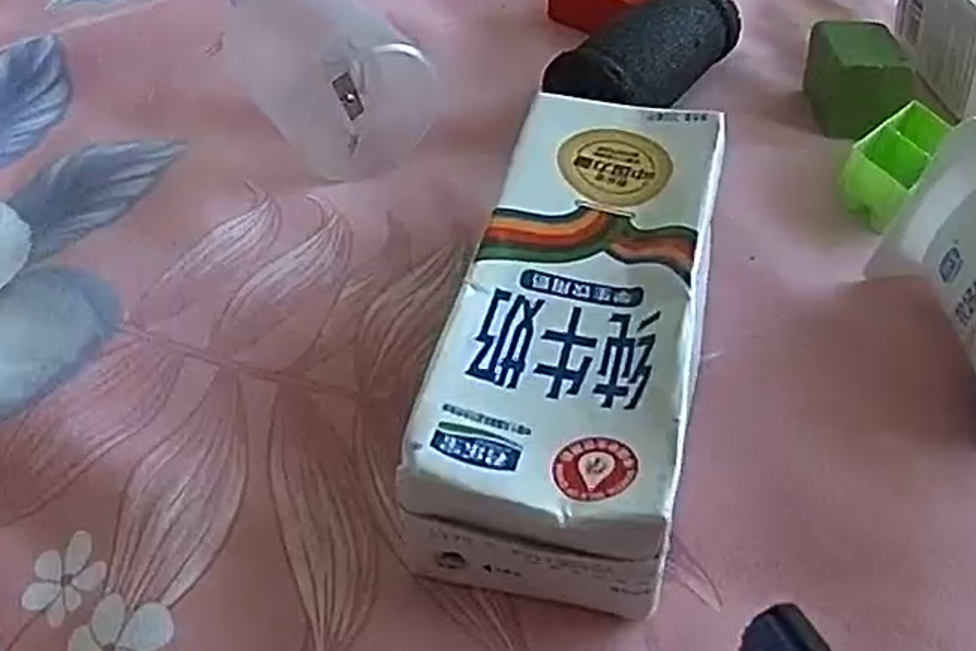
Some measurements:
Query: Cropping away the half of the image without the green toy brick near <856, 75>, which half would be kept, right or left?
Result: right
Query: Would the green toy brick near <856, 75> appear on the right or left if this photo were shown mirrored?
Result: left
